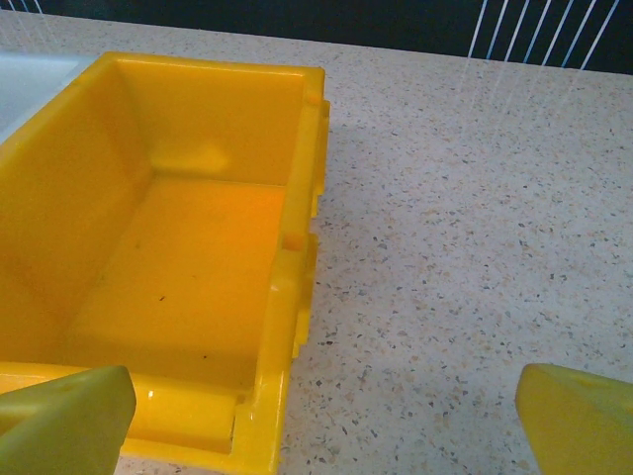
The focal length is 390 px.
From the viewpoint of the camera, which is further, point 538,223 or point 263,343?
point 538,223

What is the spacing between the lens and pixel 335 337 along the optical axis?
186 millimetres

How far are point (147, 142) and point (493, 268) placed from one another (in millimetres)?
214

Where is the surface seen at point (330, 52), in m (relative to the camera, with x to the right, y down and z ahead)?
(0.013, -0.195, 0.399)

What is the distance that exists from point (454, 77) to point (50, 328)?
37.2 cm

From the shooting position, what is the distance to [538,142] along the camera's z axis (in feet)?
0.978

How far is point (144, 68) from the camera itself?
0.199 m

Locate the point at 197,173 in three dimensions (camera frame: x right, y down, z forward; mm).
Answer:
(-77, -43, 247)

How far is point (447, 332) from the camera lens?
0.189m

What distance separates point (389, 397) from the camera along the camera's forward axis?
16.8 cm

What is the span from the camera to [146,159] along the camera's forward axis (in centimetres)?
23.5

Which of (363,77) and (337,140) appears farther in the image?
(363,77)

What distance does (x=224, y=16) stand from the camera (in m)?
0.419

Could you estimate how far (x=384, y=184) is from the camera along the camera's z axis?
262 mm

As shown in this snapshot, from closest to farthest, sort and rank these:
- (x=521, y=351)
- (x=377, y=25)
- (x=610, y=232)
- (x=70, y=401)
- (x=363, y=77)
(x=70, y=401) → (x=521, y=351) → (x=610, y=232) → (x=363, y=77) → (x=377, y=25)

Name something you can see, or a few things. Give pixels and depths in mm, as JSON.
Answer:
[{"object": "yellow bin", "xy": [179, 268], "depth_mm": 205}]

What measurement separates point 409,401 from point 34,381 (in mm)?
140
